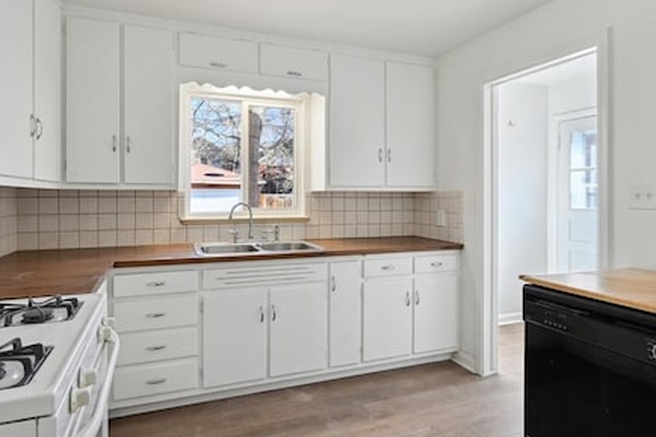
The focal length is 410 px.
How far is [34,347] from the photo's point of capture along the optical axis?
0.96 m

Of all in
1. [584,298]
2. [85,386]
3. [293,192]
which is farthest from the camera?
[293,192]

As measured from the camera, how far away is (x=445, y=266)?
10.1 feet

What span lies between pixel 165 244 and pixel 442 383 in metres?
2.07

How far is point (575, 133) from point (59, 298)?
4.36m

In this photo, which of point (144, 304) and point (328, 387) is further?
point (328, 387)

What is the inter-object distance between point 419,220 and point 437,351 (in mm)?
1077

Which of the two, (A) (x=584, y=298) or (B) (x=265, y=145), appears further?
(B) (x=265, y=145)

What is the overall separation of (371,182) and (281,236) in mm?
793

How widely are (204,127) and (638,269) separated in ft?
8.74

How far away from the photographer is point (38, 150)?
6.13 feet

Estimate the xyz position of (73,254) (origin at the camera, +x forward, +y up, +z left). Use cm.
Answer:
(233, -21, 148)

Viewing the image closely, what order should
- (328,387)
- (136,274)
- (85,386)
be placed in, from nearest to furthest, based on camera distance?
(85,386), (136,274), (328,387)

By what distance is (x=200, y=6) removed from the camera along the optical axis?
2.28 meters

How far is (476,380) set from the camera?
113 inches

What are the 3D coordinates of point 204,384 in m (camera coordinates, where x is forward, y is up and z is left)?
(2.41, -0.96, 0.72)

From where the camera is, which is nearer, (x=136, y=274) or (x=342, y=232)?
(x=136, y=274)

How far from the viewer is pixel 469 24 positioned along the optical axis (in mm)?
2645

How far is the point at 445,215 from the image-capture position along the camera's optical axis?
10.7ft

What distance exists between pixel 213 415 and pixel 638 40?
2864 mm

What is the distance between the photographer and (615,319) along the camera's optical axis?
1397 millimetres

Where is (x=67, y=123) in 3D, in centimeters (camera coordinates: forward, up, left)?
(227, 55, 150)

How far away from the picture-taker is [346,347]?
2.79 metres
